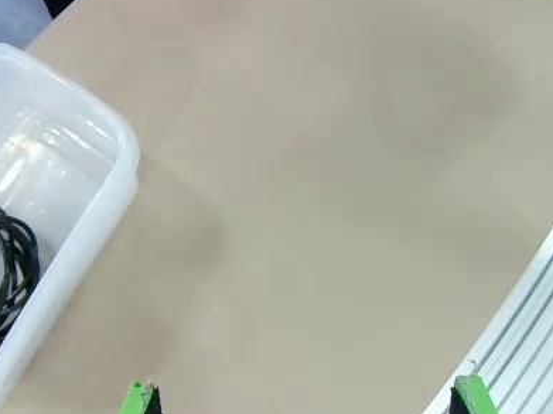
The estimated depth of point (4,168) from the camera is 49.9cm.
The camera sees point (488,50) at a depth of 56.2cm.
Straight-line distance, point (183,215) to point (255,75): 16.9cm.
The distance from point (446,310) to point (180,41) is 40.5cm.
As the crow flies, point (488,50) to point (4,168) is 56.5cm.
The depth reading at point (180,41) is 54.8cm.
